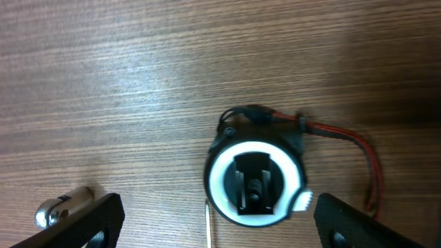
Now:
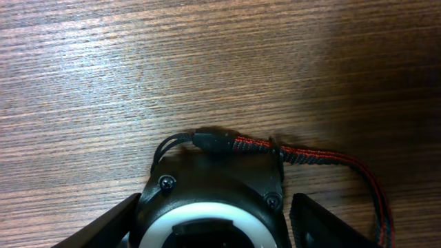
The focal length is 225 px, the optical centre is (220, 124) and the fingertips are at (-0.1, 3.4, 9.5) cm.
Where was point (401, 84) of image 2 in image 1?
[402, 77]
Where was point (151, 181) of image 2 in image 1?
[219, 134]
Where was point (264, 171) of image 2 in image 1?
[293, 130]
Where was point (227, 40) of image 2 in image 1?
[275, 45]
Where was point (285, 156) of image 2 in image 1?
[307, 128]
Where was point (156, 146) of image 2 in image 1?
[221, 115]
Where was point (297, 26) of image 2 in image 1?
[324, 36]
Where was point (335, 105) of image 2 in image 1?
[351, 91]
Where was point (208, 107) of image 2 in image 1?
[260, 90]
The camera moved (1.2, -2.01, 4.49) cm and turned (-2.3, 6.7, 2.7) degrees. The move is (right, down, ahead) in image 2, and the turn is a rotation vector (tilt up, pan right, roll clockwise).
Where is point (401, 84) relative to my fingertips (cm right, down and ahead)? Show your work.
Same point in image 1: (402, 77)
Lens distortion: small
Corrected for the turn = (402, 77) rotated by (2.3, -6.7, -2.7) degrees = (361, 64)
Parallax in x = 361 - 401 = -40 px
Pixels from centre = 361 - 220 = 141 px
Depth = (focal length * move right - pixels from centre * move ahead) / parallax = (225 * 1.2 - 141 * 4.49) / (-40) = (270 - 633.09) / (-40) = -363.09 / (-40) = 9.1 cm
Right of the camera = (x - centre x) * depth / focal length = (401 - 220) * 9.1 / 225 = 7.3 cm
Down from the camera = (y - centre y) * depth / focal length = (84 - 124) * 9.1 / 225 = -1.6 cm
From the fingertips = (right, down, depth) - fingertips = (7.3, -1.6, 9.1) - (-0.1, 3.4, 9.5) = (7.4, -5.0, -0.4) cm
If I closed now, would that point be between the fingertips? no
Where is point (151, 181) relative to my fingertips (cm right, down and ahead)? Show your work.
Same point in image 1: (219, 134)
Lens distortion: small
Corrected for the turn = (219, 134) rotated by (2.3, -6.7, -2.7) degrees = (193, 126)
Parallax in y = 126 - 181 = -55 px
Pixels from centre = 126 - 124 = 2 px
Depth = (focal length * move down - pixels from centre * move ahead) / parallax = (225 * (-2.01) - 2 * 4.49) / (-55) = (-452.25 - 8.98) / (-55) = -461.23 / (-55) = 8.4 cm
Right of the camera = (x - centre x) * depth / focal length = (151 - 220) * 8.4 / 225 = -2.6 cm
Down from the camera = (y - centre y) * depth / focal length = (181 - 124) * 8.4 / 225 = 2.1 cm
From the fingertips = (right, down, depth) - fingertips = (-2.6, 2.1, 8.4) - (-0.1, 3.4, 9.5) = (-2.5, -1.3, -1.1) cm
If I closed now, would that point be between the fingertips? maybe
